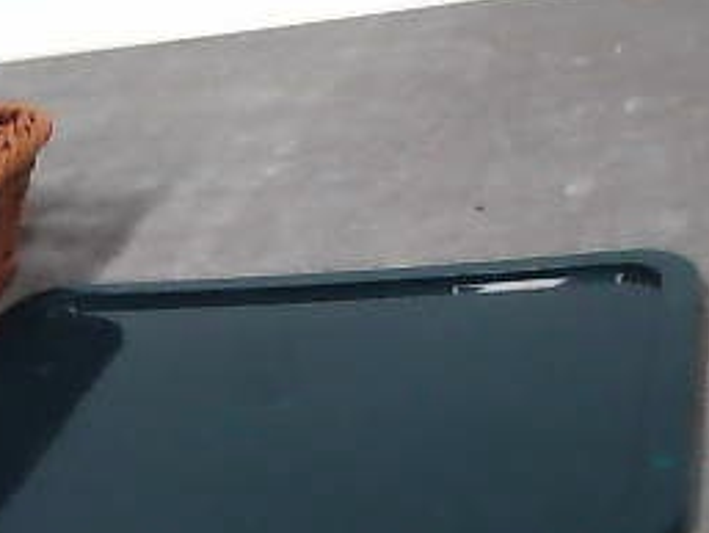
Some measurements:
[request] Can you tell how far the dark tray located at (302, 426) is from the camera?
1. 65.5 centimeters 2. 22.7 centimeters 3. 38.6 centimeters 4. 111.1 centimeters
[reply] 3
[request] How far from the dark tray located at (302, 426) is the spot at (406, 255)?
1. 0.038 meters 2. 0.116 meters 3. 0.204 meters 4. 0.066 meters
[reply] 2
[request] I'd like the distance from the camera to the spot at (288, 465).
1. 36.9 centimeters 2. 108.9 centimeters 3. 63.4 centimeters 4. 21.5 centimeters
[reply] 1
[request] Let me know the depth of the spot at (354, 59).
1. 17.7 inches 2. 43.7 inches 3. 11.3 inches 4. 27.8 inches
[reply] 4
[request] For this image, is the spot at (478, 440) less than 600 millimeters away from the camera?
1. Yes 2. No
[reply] 1
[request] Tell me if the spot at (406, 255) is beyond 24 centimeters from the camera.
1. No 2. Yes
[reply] 2
